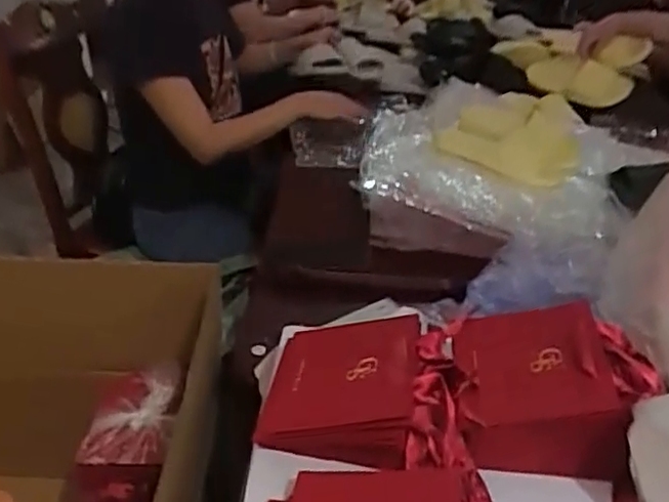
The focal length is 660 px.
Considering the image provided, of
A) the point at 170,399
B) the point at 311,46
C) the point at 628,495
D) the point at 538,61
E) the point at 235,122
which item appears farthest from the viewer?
the point at 538,61

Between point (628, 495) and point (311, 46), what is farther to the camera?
point (311, 46)

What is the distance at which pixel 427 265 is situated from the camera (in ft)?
3.680

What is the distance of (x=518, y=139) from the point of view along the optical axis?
4.197 ft

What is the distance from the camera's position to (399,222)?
3.628 ft

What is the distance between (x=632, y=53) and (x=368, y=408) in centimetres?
153.3

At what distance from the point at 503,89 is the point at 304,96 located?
51.0cm

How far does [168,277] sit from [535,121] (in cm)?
80.1

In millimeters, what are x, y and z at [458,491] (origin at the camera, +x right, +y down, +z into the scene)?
(97, 188, 512)

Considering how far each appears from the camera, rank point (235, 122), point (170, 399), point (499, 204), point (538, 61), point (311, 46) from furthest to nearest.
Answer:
point (538, 61) → point (311, 46) → point (235, 122) → point (499, 204) → point (170, 399)

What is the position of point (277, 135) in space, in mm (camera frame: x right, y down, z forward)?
(-121, -244, 1396)

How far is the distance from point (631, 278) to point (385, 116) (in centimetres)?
90.6

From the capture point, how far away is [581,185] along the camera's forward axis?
1.173 metres

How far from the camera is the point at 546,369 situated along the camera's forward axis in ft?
2.039

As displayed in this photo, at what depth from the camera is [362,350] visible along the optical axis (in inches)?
25.37

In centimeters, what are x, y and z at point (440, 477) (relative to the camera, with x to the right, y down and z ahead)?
(8.6, 18.4, 53.2)

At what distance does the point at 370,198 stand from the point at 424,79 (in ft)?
2.876

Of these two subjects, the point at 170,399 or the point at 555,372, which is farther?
the point at 170,399

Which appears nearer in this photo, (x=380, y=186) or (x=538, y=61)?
(x=380, y=186)

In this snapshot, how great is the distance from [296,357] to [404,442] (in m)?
0.160

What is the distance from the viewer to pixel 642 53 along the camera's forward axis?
1.730 m

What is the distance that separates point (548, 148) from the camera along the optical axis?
4.284 ft

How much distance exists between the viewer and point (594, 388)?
57.9 centimetres
